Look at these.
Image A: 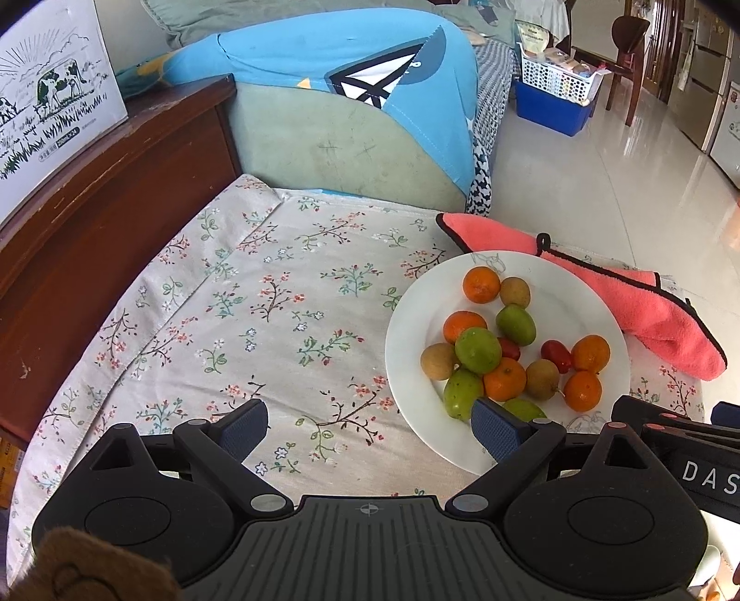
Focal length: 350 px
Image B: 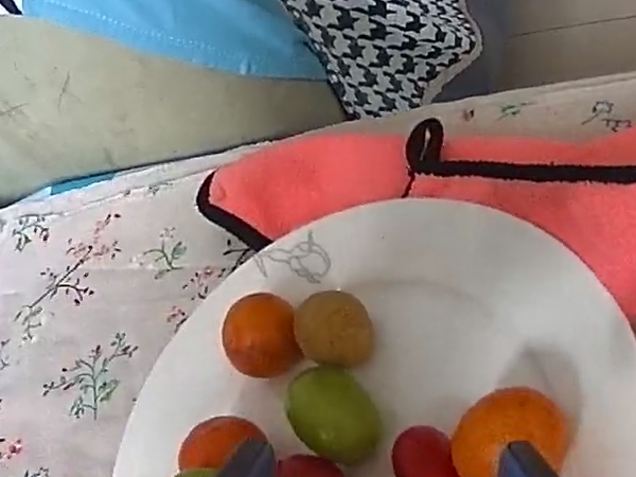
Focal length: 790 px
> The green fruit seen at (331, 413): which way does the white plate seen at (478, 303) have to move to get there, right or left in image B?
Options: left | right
left
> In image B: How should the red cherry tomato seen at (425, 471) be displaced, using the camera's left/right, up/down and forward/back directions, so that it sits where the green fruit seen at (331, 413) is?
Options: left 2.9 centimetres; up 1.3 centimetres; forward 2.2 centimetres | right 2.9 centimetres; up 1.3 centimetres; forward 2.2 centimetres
left 2.9 centimetres; up 1.3 centimetres; forward 2.2 centimetres
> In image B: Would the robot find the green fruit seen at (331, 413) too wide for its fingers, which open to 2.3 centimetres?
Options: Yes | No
Yes
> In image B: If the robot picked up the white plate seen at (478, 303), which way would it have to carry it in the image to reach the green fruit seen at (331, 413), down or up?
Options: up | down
down
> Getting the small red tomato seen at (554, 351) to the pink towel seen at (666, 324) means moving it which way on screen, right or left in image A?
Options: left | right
right
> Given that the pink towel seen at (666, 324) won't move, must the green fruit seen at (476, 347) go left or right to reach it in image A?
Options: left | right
right
